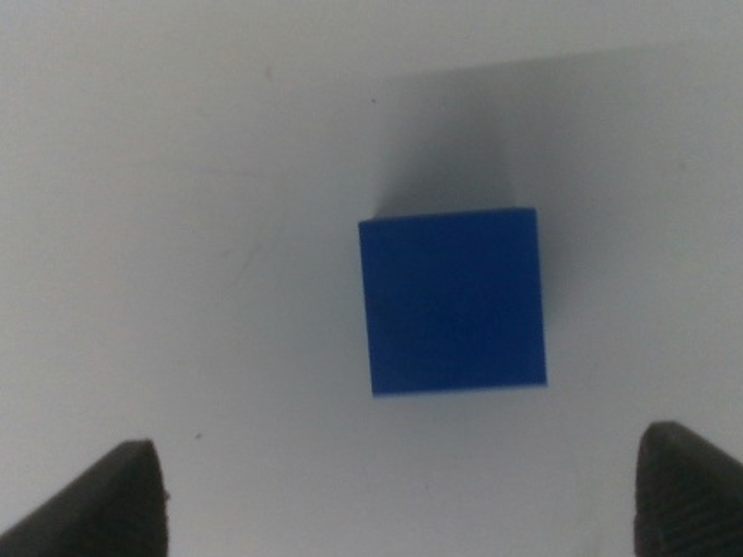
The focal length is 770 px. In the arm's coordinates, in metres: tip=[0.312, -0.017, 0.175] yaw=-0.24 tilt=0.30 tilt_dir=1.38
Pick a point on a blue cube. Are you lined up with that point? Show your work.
Blue cube: at (454, 304)
Spot straight below the gripper: (403, 397)
Offset right in the image: about 0.014 m
Offset up in the image: about 0.024 m
Image right, in the arm's axes = (cos(yaw), sin(yaw)) = (cos(-0.24), sin(-0.24)) = (0.971, -0.238)
Image up, in the arm's axes = (-sin(yaw), cos(yaw)) = (0.238, 0.971)
Move = offset right * image right + offset up * image up = 0.014 * (0.971, -0.238) + 0.024 * (0.238, 0.971) = (0.019, 0.020) m
New position = tip + move = (0.312, -0.017) + (0.019, 0.020) = (0.331, 0.003) m
Distance to move = sqrt(0.019^2 + 0.020^2) = 0.028 m
Lined up (within 0.02 m)? 0.028 >= 0.02, so no
